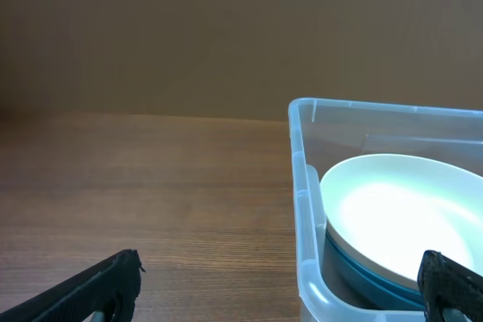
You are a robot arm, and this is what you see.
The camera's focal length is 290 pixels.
[request] The gripper tips — how far from the container @ (476, 139)?
[reply] ~37.3 centimeters
